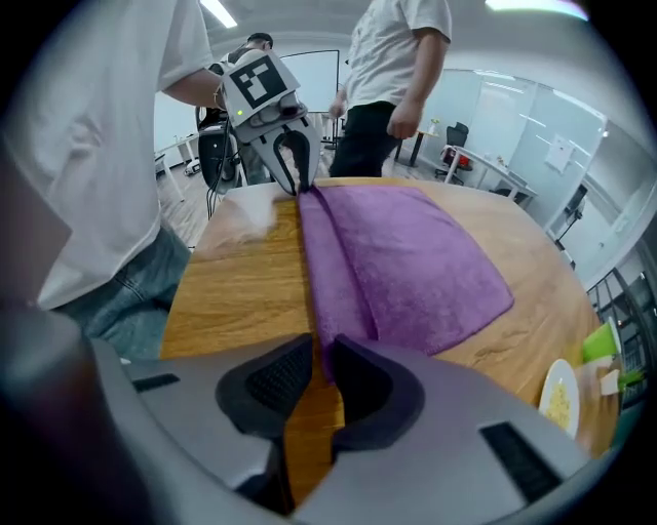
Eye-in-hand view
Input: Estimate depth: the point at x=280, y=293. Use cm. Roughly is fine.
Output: 14
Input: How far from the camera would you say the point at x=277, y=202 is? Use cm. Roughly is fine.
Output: 24
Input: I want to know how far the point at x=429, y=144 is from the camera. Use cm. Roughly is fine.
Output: 279
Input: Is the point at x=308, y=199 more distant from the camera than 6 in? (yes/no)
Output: Yes.
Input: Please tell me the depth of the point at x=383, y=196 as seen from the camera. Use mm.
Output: 258
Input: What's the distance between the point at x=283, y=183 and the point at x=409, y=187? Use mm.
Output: 259
